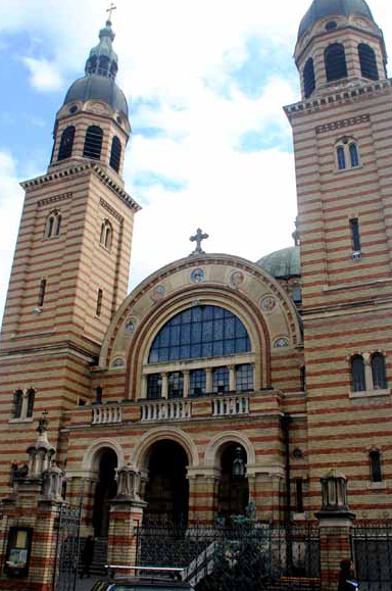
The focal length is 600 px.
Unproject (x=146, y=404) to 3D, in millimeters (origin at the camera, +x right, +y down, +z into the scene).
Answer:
(-2142, 4724, 26300)

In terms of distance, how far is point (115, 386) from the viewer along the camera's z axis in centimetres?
3014

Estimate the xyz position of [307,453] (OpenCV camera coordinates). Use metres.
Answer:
(4.33, 6.12, 23.45)

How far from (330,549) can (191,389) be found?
1609 cm

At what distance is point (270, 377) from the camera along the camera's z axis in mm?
27049

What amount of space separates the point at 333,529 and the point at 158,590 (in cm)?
687

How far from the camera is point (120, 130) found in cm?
3625

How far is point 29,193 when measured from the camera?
3515 centimetres

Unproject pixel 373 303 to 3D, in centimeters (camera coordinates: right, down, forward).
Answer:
(705, 32, 2388)

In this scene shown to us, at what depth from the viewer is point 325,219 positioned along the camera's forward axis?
87.3 feet

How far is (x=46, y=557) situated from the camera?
49.0 feet

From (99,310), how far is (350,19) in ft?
65.0

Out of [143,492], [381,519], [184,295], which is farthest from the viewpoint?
[184,295]

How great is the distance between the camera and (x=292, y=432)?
24.3m

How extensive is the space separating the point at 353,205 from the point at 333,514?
15888mm

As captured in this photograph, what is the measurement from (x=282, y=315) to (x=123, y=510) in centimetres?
1398

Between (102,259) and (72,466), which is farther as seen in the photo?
(102,259)

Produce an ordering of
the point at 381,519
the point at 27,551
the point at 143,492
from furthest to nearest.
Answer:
the point at 143,492, the point at 381,519, the point at 27,551

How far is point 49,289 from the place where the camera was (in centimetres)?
3199

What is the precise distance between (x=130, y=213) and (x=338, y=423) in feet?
64.5

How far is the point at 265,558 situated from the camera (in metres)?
15.9

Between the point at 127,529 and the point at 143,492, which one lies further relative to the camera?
the point at 143,492

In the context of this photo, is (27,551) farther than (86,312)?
No
